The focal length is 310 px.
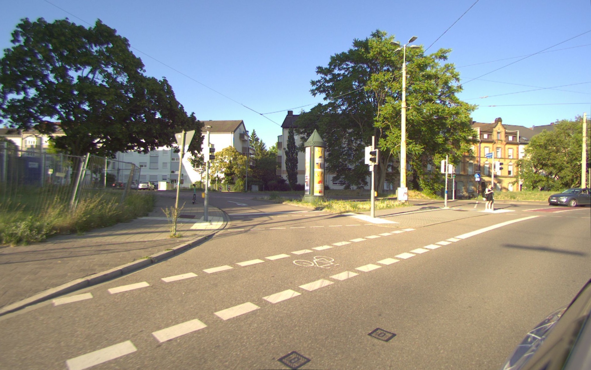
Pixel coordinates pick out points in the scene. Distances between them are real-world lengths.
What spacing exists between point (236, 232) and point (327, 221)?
3935 mm

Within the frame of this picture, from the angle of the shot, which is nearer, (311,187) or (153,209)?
(153,209)

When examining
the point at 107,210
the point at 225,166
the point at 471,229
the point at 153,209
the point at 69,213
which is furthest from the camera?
the point at 225,166

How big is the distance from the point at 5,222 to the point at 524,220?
1722 centimetres

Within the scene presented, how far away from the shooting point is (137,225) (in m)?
9.59

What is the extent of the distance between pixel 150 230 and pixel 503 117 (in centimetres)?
7151

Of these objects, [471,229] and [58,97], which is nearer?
[471,229]

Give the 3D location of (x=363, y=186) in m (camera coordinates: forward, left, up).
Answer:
(46.16, -10.88, -0.71)

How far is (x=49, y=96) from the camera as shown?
1839cm

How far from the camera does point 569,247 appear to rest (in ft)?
24.6

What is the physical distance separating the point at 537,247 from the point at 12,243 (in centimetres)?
1178

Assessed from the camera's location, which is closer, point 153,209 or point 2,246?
point 2,246

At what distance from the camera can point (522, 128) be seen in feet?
219

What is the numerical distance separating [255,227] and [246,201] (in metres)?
13.5

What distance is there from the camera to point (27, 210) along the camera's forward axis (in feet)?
26.8

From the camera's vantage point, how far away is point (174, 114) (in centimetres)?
2181

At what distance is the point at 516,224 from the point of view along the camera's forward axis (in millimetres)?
11501

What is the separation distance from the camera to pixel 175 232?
325 inches

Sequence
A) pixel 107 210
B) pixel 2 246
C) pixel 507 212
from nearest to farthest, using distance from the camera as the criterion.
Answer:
pixel 2 246, pixel 107 210, pixel 507 212

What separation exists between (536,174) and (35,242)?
203ft

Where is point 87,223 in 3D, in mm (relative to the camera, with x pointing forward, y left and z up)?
(8443, 5642, -1116)

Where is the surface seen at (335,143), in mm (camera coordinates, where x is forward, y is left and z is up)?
(36350, -5183, 4307)

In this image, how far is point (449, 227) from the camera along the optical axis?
10.3 meters
